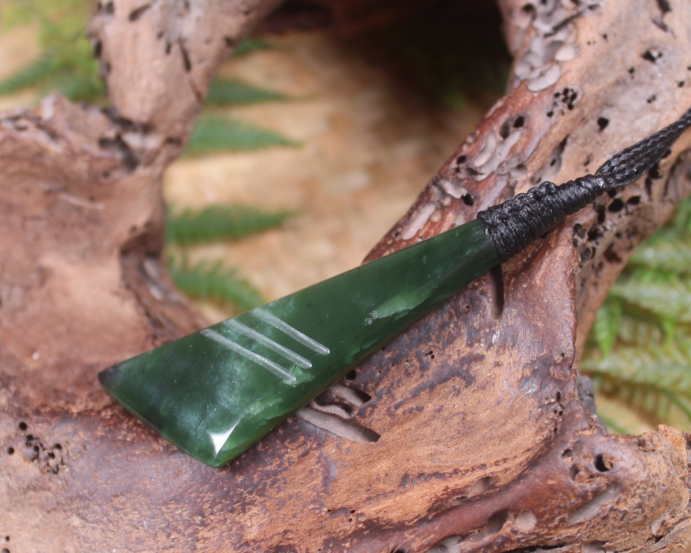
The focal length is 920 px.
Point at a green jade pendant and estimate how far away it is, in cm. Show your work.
Pixel: (289, 346)
Edges: (143, 421), (491, 244)
Size in pixels = sqrt((491 - 143)^2 + (421 - 244)^2) = 390 px
Real size ≈ 6.0 cm
Distance from the camera = focal length * real size / size in pixels = 920 * 6.0 / 390 = 14.2 cm
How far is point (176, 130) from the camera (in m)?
0.174
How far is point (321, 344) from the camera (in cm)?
14.0
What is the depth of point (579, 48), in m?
0.155
